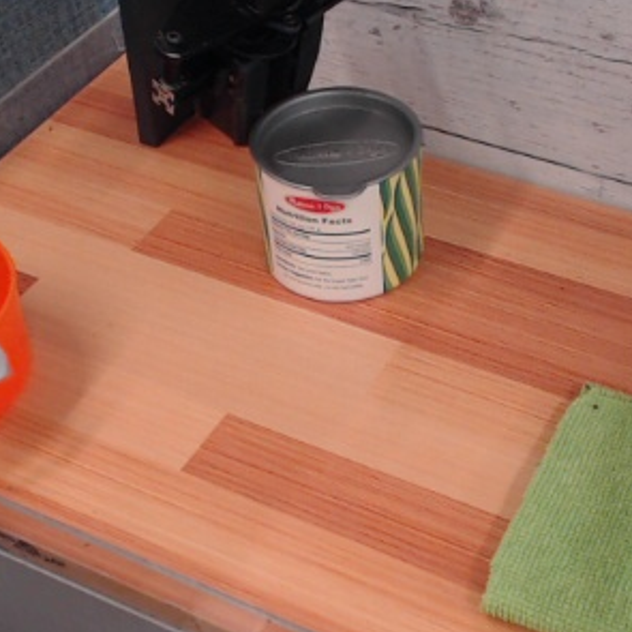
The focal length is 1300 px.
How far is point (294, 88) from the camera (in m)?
0.53
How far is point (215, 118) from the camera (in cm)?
52.0
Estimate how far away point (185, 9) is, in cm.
46.4
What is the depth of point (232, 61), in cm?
47.5
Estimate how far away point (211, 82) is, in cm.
48.2
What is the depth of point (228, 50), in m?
0.48
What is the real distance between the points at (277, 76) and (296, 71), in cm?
1.3
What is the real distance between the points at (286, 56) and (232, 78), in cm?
4.2
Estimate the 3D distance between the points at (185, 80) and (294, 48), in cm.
5.8
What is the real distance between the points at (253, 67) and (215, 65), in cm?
1.4
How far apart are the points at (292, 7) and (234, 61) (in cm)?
2.9
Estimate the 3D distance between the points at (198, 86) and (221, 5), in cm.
3.0
